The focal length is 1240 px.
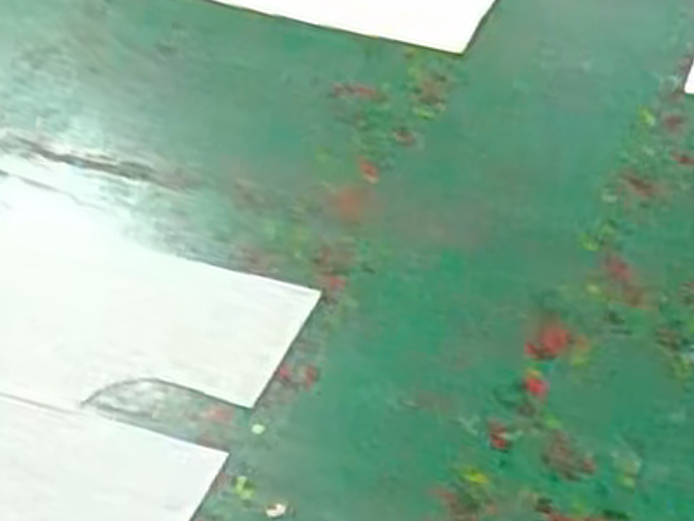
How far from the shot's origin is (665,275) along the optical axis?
84.7cm

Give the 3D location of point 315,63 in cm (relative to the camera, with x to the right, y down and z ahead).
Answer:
(-2.7, -17.3, 109.6)

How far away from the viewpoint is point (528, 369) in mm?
800

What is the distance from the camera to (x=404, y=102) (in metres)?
1.041

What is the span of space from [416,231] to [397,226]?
0.62 inches

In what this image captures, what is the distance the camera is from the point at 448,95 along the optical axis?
1048 mm

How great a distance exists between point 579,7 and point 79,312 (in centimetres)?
54.9

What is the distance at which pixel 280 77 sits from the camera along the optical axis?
1.086m

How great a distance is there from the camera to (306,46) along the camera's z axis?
1119mm

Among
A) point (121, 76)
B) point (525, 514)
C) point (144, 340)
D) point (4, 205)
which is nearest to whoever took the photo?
point (525, 514)

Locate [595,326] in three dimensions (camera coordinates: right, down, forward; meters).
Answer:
(0.165, 0.044, 0.822)

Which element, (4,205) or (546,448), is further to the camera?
(4,205)

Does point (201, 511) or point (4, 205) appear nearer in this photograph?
point (201, 511)

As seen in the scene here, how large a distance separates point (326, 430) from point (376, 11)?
504mm

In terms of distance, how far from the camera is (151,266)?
0.919m

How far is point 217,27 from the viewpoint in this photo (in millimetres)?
1171

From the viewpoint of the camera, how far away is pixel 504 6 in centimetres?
115.4

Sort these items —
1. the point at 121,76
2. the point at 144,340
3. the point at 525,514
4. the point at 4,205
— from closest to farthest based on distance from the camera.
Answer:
the point at 525,514 → the point at 144,340 → the point at 4,205 → the point at 121,76

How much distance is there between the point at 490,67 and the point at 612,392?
1.284 ft

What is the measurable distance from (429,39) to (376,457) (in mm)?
477

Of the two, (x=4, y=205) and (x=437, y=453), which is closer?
(x=437, y=453)

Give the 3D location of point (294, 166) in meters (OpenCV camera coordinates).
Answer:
(-0.042, -0.075, 0.996)

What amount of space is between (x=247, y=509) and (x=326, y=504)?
4.7 cm
